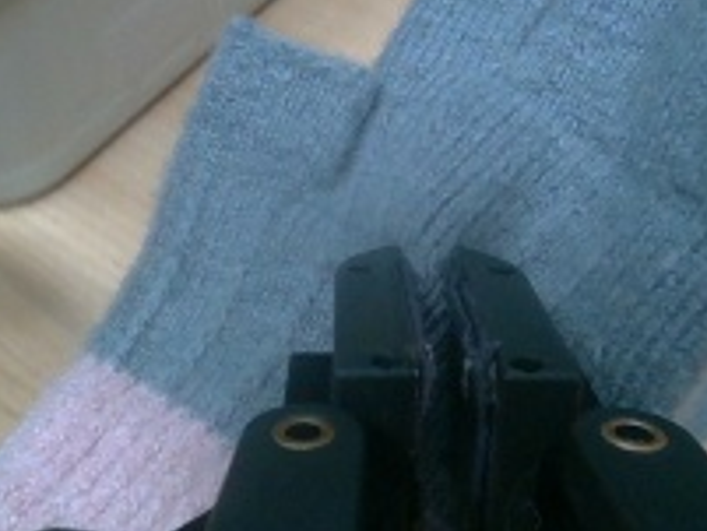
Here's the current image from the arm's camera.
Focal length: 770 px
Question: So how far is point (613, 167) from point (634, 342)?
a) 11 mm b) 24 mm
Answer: b

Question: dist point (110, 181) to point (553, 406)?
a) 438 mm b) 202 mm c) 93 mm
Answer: b

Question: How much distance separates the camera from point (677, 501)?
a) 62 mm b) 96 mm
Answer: a

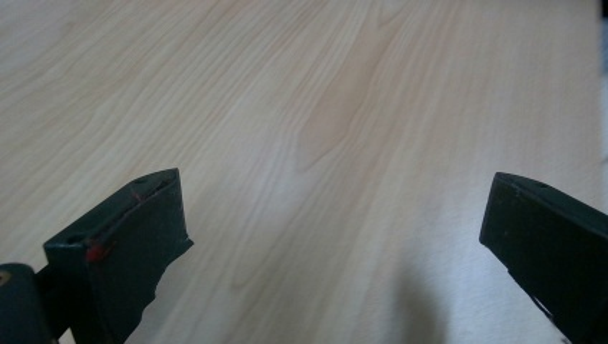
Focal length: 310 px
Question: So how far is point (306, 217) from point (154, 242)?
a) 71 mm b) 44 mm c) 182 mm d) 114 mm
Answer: a

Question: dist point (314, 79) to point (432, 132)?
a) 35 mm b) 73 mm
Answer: b

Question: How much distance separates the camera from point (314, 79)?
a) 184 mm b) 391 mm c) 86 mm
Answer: a

